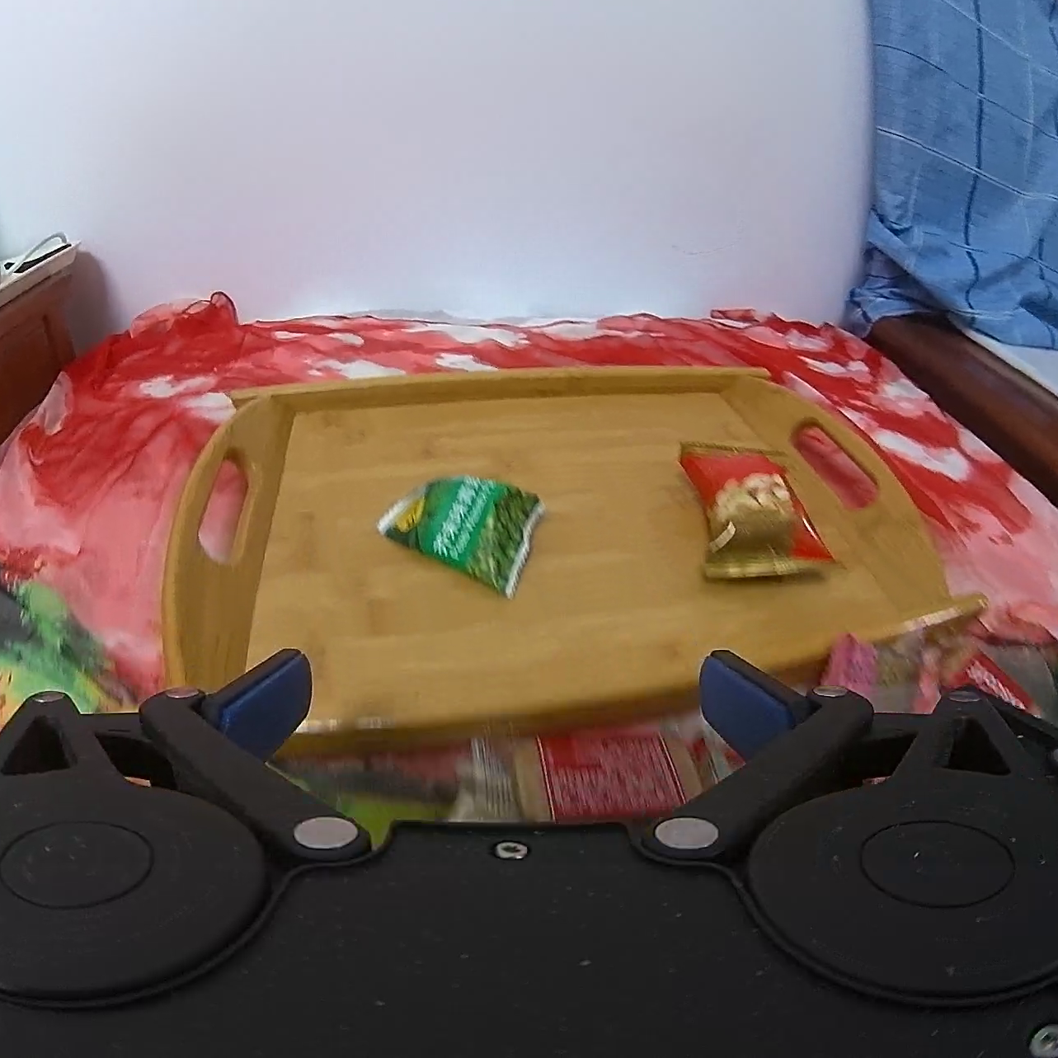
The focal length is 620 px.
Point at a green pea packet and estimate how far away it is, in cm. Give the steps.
Pixel: (464, 533)
Edge pixels: (413, 493), (530, 551)
Size in pixels = sqrt((530 - 413)^2 + (551 - 493)^2) = 131 px
Actual size ≈ 6.1 cm
Depth = focal length * actual size / size in pixels = 620 * 6.1 / 131 = 28.9 cm
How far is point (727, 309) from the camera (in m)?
0.690
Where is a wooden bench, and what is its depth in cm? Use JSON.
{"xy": [1010, 405], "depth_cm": 45.1}
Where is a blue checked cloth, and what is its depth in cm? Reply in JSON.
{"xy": [984, 168], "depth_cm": 51.1}
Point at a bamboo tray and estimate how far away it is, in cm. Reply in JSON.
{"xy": [595, 448], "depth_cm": 35.4}
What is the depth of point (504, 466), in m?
0.336
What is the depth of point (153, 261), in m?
0.568
